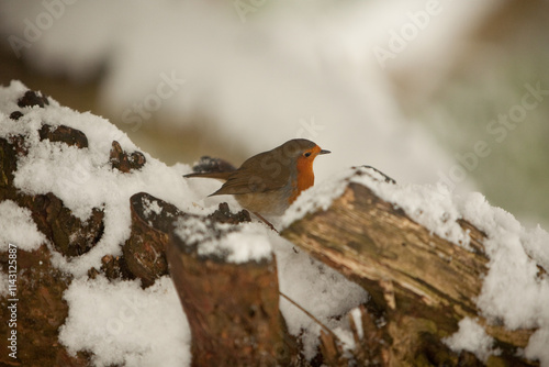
Can you measure the spot at 11,32 to the robin at 270,177 (centimetres)?

about 26.1 cm

Quick one: depth of the spot at 356,184 (centimetres)?

about 26.0 cm

Please identify which of the spot at 370,242 and the robin is nearest the camera.

the spot at 370,242

Which sits in front relative to the camera, the spot at 11,32 or the spot at 13,197?

the spot at 13,197

What distance is there between the spot at 370,242 and the spot at 13,197 (centimetres)?

about 23.4 cm

